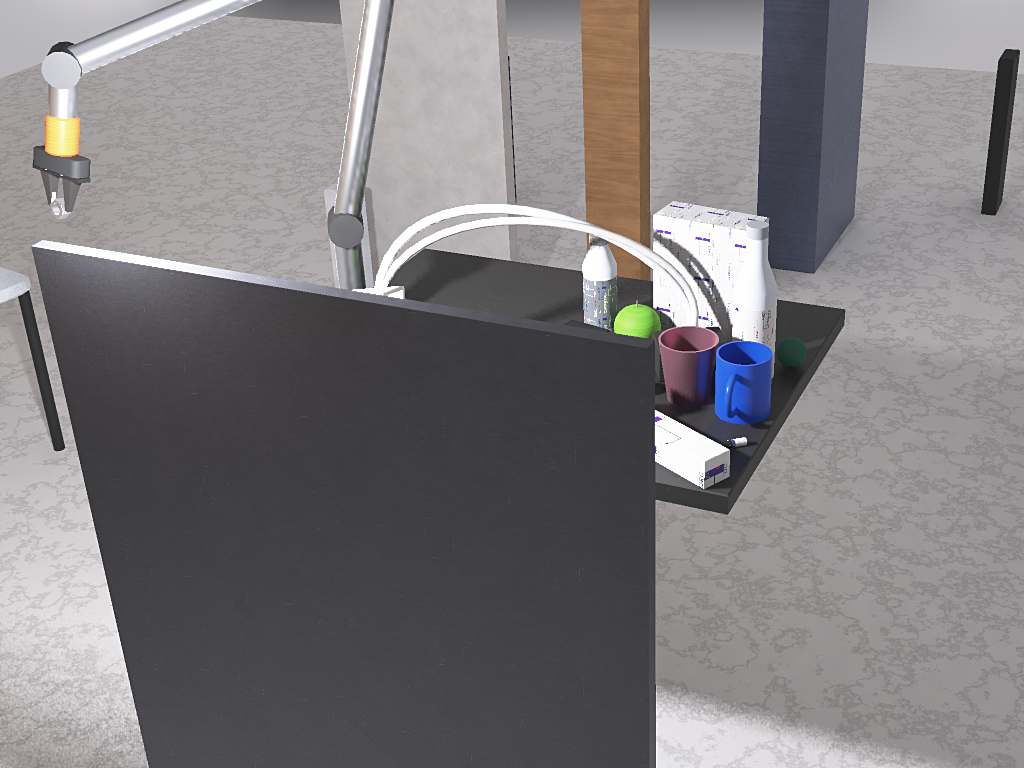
distance from camera to the ball near 791,352? Reply in plain English.
Answer: It's about 2.02 meters away.
depth of the bottle near 600,284
Reply in plain English.
Answer: Roughly 2.12 meters.
How far does the mug near 743,382 lie from the point of view of this shot? Reply in plain English.
Answer: The mug near 743,382 sits about 1.88 meters away.
Could you estimate how far the cup near 688,364 is from the camera? Reply in plain English.
Answer: 1.91 meters.
How far away from the viewer does the spot at pixel 697,381 sit? Reply in plain English.
Answer: Depth: 1.93 meters.
I'd like the distance from the camera to the spot at pixel 398,590. Reply in plain English.
Answer: It's roughly 1.65 meters from the lens.
For the spot at pixel 747,268 and the spot at pixel 454,260, which is farther from the camera? Reply in plain English.
Answer: That's the spot at pixel 454,260.
Relative to the camera, is the spot at pixel 341,213 farther off than the spot at pixel 368,266?
Answer: no
